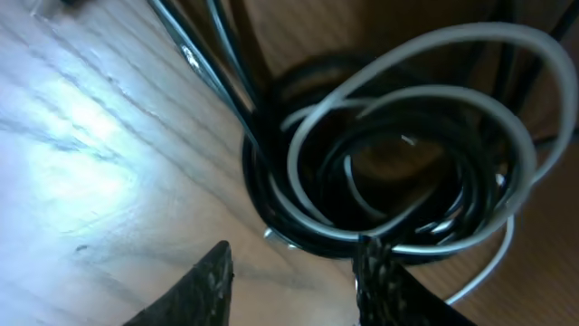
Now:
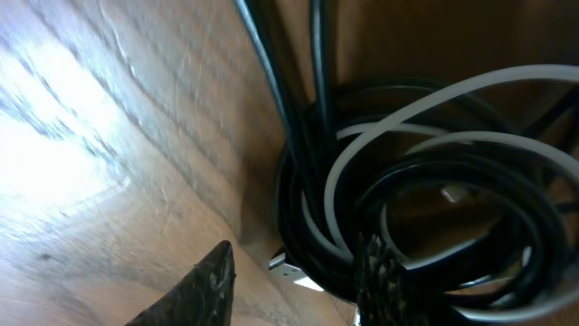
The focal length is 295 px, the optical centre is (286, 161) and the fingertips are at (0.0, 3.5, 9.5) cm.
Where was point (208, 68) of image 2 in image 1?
[179, 74]
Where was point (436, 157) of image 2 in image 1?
[374, 120]
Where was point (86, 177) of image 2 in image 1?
[103, 179]
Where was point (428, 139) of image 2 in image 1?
[366, 108]
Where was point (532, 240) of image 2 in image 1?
[470, 181]
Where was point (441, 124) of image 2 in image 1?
[373, 92]
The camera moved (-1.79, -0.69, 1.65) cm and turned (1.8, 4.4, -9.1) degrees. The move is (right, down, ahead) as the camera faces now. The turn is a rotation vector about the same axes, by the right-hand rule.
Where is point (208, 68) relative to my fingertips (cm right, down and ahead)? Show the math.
Match in image 1: (179, 74)
Lens distortion: small
With the camera's turn undone = (179, 74) rotated by (-1.8, -4.4, 9.1) degrees = (169, 64)
Disparity in x = 169 − 208 = -39 px
Pixels from centre = 169 − 286 = -117 px
Depth = (focal length × move right − pixels from centre × move ahead) ÷ disparity = (295 × (-1.79) − (-117) × 1.65) ÷ (-39) = (-528.05 − (-193.05)) ÷ (-39) = -335 ÷ (-39) = 8.6 cm
Right of the camera = (x − centre x) × depth ÷ focal length = (208 − 286) × 8.6 ÷ 295 = -2.3 cm
Down from the camera = (y − centre y) × depth ÷ focal length = (68 − 161) × 8.6 ÷ 295 = -2.7 cm
From the fingertips = (right, down, depth) − fingertips = (-2.3, -2.7, 8.6) − (0.0, 3.5, 9.5) = (-2.3, -6.2, -0.9) cm
Between the fingers? no
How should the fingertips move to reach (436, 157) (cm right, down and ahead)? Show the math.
Match in image 1: (374, 120)
Lens distortion: small
With the camera's turn undone = (374, 120) rotated by (-1.8, -4.4, 9.1) degrees = (354, 142)
Disparity in x = 354 − 436 = -82 px
Pixels from centre = 354 − 286 = 68 px
Depth = (focal length × move right − pixels from centre × move ahead) ÷ disparity = (295 × (-1.79) − 68 × 1.65) ÷ (-82) = (-528.05 − 112.2) ÷ (-82) = -640.25 ÷ (-82) = 7.8 cm
Right of the camera = (x − centre x) × depth ÷ focal length = (436 − 286) × 7.8 ÷ 295 = 4.0 cm
Down from the camera = (y − centre y) × depth ÷ focal length = (157 − 161) × 7.8 ÷ 295 = -0.1 cm
From the fingertips = (right, down, depth) − fingertips = (4.0, -0.1, 7.8) − (0.0, 3.5, 9.5) = (4.0, -3.6, -1.7) cm
Between the fingers? no
